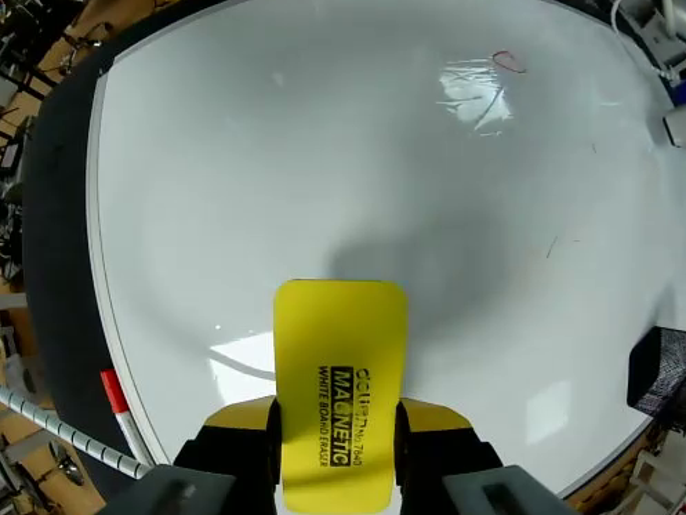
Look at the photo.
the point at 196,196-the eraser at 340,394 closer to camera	the eraser at 340,394
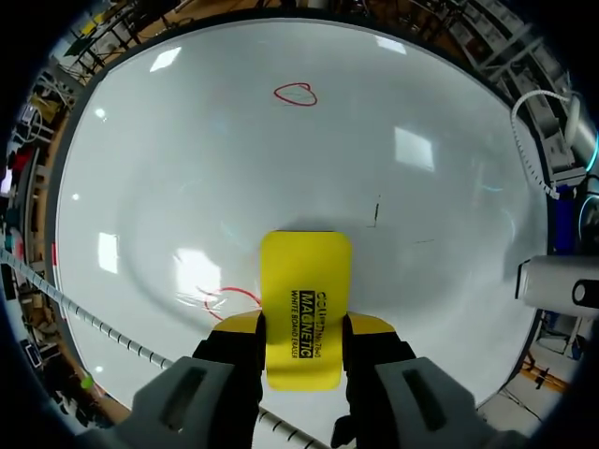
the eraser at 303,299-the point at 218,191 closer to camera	the eraser at 303,299
